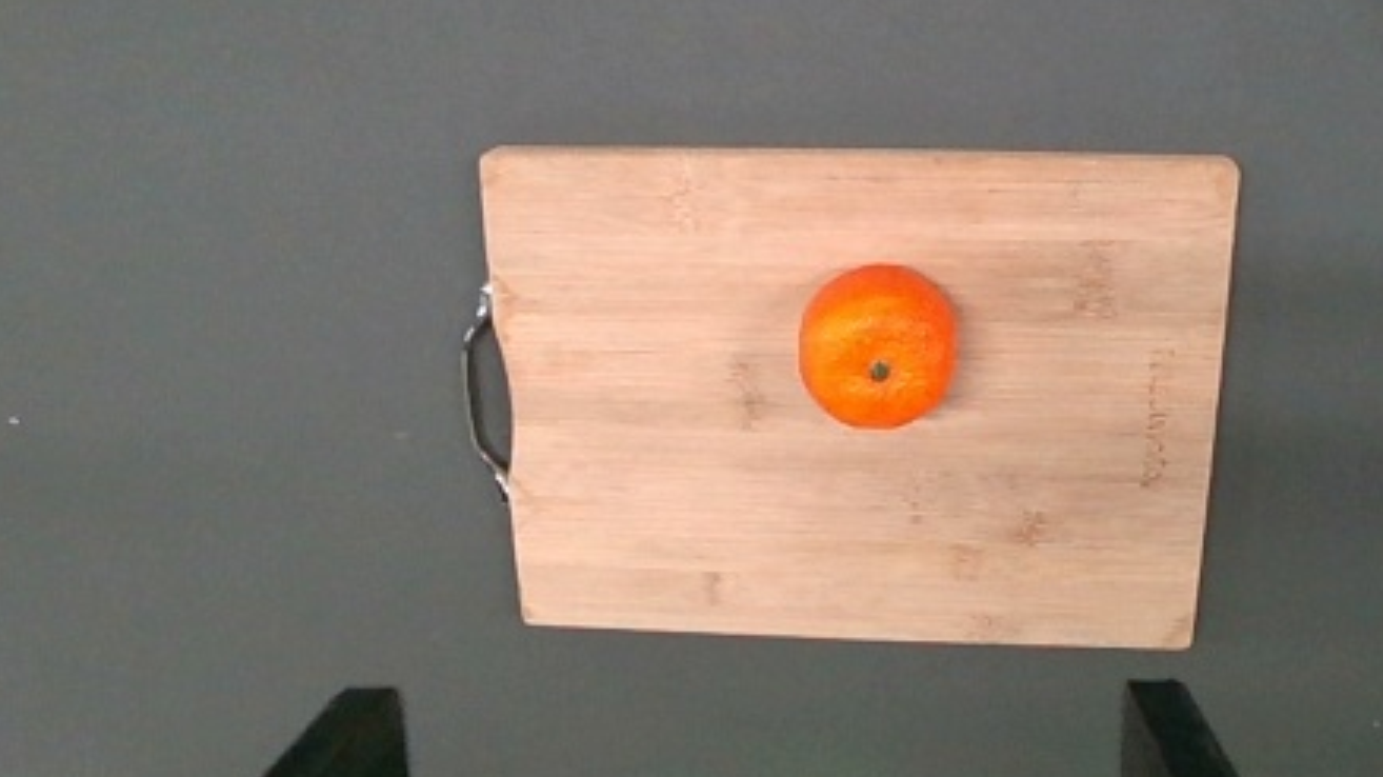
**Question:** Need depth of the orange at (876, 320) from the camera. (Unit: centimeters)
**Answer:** 49.4

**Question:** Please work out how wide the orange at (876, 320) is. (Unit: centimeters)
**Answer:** 6.3

